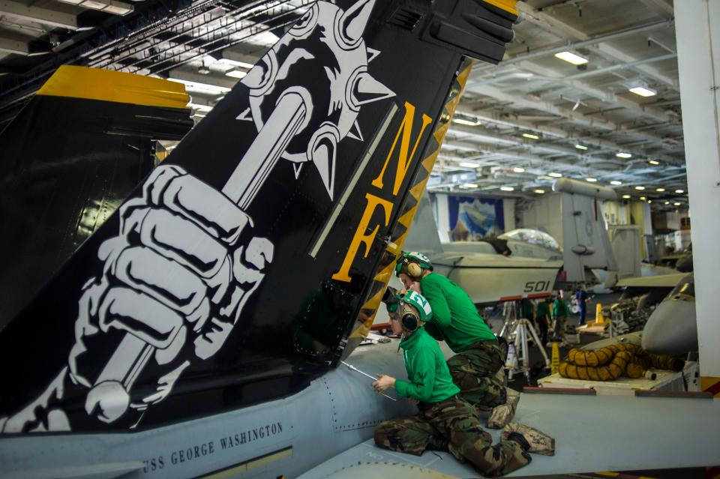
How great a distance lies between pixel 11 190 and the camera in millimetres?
3613

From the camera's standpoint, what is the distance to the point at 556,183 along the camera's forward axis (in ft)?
43.4

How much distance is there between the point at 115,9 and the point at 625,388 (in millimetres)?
7772

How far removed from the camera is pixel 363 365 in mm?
3223

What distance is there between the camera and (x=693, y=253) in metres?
4.80

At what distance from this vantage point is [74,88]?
3.91 m

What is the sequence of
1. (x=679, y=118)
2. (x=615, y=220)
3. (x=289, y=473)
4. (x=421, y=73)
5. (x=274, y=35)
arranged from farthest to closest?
(x=615, y=220), (x=679, y=118), (x=274, y=35), (x=421, y=73), (x=289, y=473)

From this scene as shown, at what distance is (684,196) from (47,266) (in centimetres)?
4695

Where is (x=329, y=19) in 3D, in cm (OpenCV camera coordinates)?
(-14, -103, 264)

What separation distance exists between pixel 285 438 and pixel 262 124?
138 cm

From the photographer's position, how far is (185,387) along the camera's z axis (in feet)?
7.45

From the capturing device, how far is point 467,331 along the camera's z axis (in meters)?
3.72

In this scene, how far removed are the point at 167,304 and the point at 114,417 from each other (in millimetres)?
450

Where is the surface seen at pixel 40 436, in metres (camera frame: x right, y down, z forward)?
(-1.10, 0.68, 1.96)

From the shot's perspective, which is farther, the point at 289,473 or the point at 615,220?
the point at 615,220

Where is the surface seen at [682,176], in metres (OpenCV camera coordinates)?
(18.24, -3.56, 32.09)

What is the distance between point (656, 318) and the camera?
23.6ft

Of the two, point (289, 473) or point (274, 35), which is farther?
point (274, 35)

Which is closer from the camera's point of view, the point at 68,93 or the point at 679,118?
the point at 68,93

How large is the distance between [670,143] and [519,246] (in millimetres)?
10333

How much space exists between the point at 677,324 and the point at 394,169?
221 inches

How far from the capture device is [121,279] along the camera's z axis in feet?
6.96

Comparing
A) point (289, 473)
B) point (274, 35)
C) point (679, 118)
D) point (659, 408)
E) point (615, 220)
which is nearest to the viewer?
point (289, 473)
